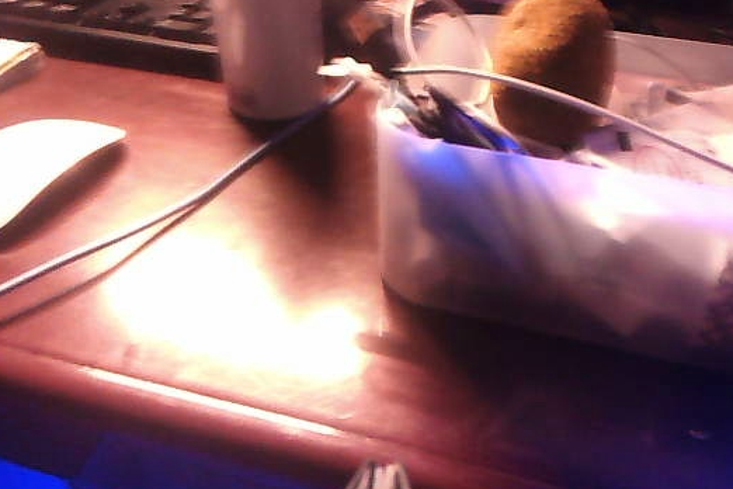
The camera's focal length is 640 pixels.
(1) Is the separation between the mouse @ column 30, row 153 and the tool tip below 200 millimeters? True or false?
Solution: false
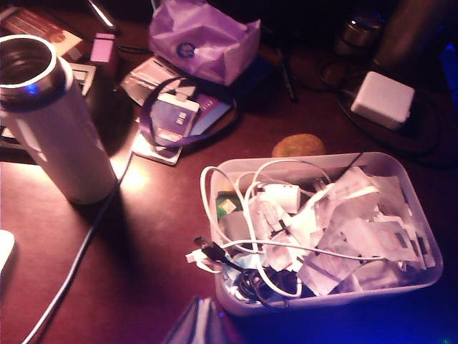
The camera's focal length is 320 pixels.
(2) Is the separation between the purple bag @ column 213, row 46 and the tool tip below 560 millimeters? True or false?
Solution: true
